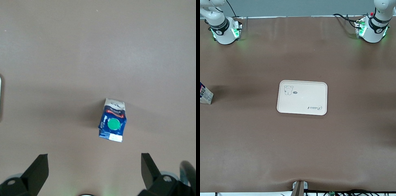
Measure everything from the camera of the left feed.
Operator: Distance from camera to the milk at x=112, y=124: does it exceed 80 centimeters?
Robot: No.
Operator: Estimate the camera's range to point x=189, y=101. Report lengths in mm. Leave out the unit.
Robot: 613
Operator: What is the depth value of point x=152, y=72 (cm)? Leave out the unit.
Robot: 60.3
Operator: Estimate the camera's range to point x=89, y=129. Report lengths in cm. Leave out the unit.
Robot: 66.2
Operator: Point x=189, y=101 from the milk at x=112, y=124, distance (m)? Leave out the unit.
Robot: 0.370
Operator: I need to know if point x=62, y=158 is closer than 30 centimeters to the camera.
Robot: No.
